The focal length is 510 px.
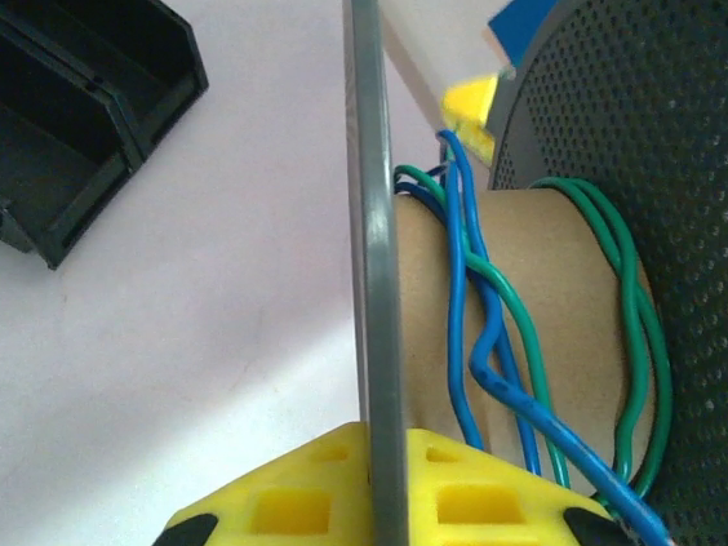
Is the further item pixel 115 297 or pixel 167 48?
pixel 167 48

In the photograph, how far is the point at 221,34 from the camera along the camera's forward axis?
1.917ft

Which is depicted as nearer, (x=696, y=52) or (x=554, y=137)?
(x=696, y=52)

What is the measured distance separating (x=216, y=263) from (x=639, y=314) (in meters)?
0.420

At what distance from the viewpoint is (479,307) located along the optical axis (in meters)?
0.116

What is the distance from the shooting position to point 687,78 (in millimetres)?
107

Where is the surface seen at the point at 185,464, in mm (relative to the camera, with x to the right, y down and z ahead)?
(-141, 151, 407)

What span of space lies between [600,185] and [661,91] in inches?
1.18

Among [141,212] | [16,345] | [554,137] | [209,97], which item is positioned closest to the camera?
[554,137]

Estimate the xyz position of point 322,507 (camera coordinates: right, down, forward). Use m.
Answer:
(-0.006, 0.033, 0.072)

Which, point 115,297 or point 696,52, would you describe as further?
point 115,297

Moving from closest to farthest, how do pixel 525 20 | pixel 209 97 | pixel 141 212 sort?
pixel 141 212, pixel 209 97, pixel 525 20

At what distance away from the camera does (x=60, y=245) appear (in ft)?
1.240

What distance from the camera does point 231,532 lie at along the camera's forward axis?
0.062 m

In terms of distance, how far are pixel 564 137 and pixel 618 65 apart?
0.028 metres

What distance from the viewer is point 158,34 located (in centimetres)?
47.0

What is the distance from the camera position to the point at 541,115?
0.165m

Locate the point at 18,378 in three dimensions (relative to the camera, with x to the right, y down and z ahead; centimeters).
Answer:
(-24.3, 7.4, 36.4)

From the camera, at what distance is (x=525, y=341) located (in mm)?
112

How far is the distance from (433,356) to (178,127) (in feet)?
1.557

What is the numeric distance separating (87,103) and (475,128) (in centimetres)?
29.4

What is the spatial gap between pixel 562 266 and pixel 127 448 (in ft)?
1.229

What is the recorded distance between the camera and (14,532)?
33.6cm
